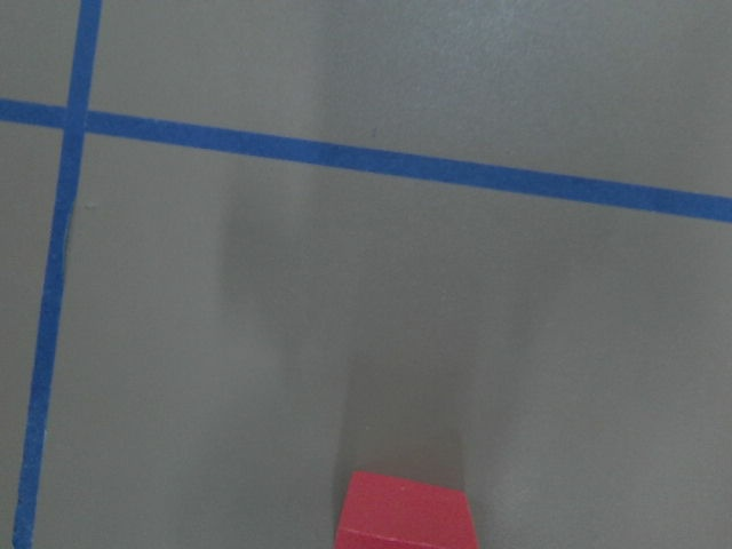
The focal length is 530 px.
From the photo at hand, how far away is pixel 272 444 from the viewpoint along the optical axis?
0.237 metres

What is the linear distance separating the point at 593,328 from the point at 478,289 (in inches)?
2.01

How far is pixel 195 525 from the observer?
0.242 m

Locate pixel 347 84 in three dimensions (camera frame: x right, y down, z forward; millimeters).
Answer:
(-8, -81, 227)

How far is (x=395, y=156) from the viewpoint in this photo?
22.7cm

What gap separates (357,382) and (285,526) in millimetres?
74

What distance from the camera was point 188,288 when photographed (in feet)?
0.776

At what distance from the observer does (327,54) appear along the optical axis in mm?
227

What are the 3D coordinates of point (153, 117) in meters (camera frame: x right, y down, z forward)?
(-0.094, -0.069, 0.234)

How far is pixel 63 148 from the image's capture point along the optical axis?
0.237m

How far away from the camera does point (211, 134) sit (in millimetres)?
232

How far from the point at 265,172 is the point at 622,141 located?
15.2 cm

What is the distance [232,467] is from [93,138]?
161 mm

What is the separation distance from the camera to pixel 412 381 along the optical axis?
23.2 cm

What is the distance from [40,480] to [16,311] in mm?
80

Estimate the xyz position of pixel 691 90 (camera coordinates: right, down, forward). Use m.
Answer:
(0.134, -0.075, 0.217)

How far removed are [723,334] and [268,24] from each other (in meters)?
0.234

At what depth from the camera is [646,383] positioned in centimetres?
22.4
